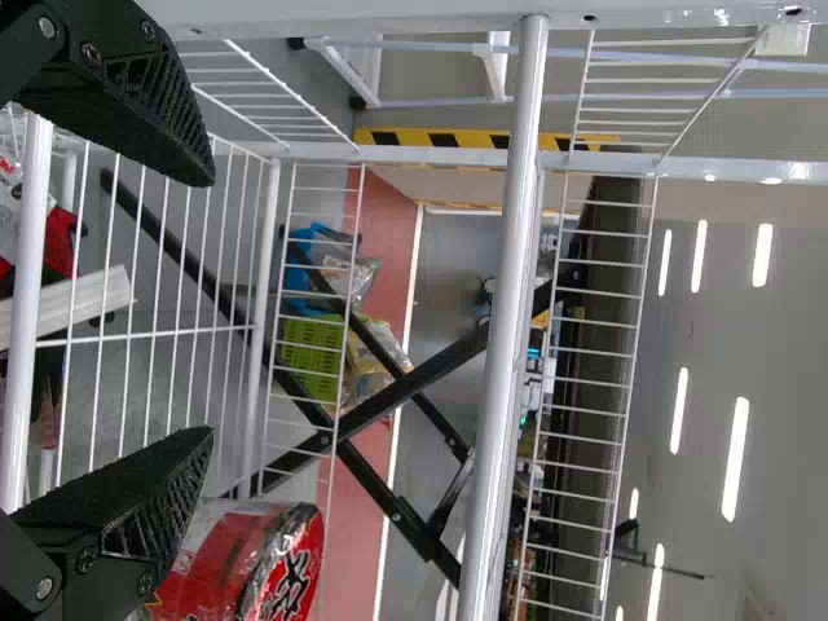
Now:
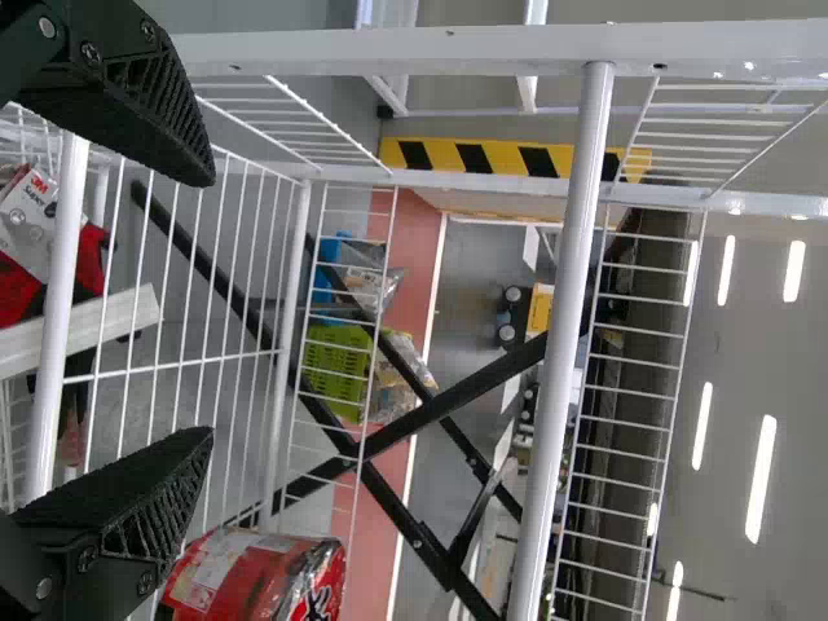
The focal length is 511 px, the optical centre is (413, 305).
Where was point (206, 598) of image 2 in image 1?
[186, 561]
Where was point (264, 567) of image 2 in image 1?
[242, 529]
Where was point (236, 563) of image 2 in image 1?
[214, 527]
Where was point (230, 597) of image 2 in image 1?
[210, 558]
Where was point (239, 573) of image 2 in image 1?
[218, 537]
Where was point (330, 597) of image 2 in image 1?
[309, 561]
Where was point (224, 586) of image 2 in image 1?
[203, 549]
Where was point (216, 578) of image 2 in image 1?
[196, 542]
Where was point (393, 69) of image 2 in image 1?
[347, 29]
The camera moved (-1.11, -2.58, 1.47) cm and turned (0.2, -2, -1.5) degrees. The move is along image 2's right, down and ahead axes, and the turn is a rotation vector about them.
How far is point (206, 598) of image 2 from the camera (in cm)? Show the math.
Same point in image 1: (186, 561)
Lens distortion: small
Without the rotation = (186, 561) rotated by (-0.2, 2, 1.5) degrees = (200, 554)
Parallax in y = 554 − 598 = -44 px
Pixels from centre = 554 − 305 = 249 px
Depth = (focal length × move down − pixels from centre × move ahead) / parallax = (511 × (-2.58) − 249 × 1.47) / (-44) = (-1318.38 − 366.03) / (-44) = -1684.41 / (-44) = 38.3 cm
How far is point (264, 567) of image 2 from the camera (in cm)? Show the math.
Same point in image 1: (242, 529)
Lens distortion: small
Without the rotation = (242, 529) rotated by (-0.2, 2, 1.5) degrees = (256, 524)
Parallax in y = 524 − 567 = -43 px
Pixels from centre = 524 − 305 = 219 px
Depth = (focal length × move down − pixels from centre × move ahead) / parallax = (511 × (-2.58) − 219 × 1.47) / (-43) = (-1318.38 − 321.93) / (-43) = -1640.31 / (-43) = 38.1 cm
